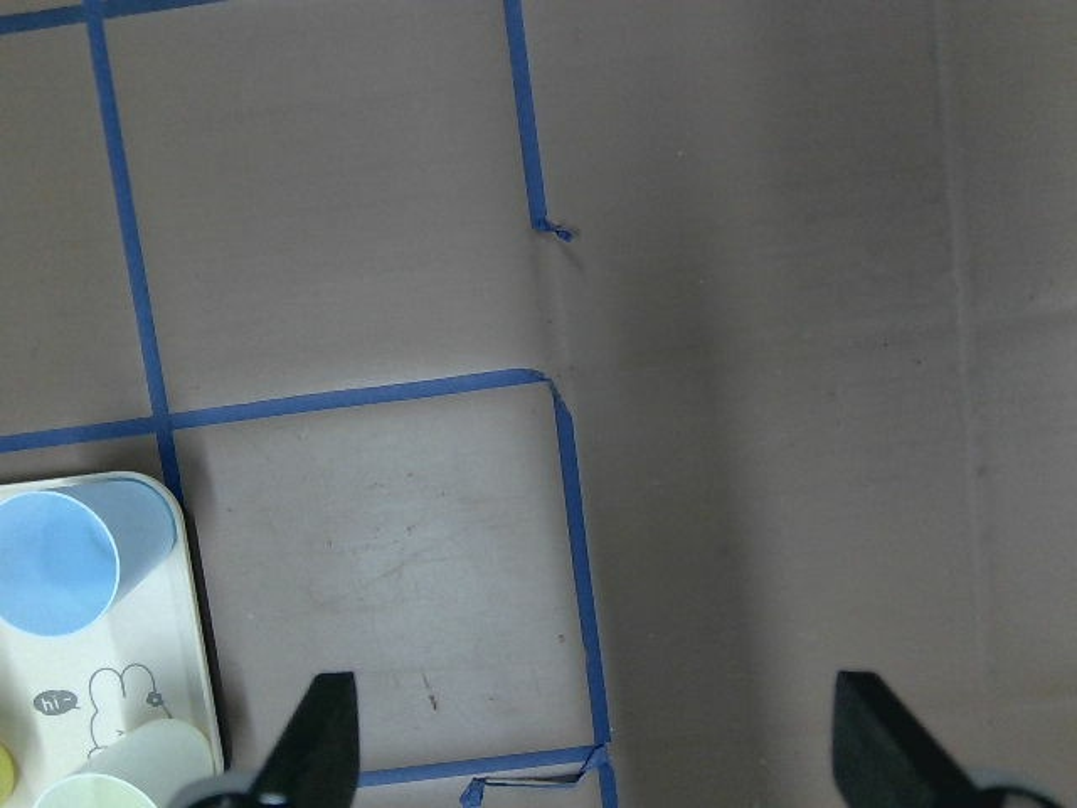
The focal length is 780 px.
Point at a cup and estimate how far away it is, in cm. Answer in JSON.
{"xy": [79, 546], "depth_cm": 46.4}
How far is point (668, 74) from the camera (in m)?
0.447
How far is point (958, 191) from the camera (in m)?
0.452
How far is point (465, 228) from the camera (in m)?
0.457
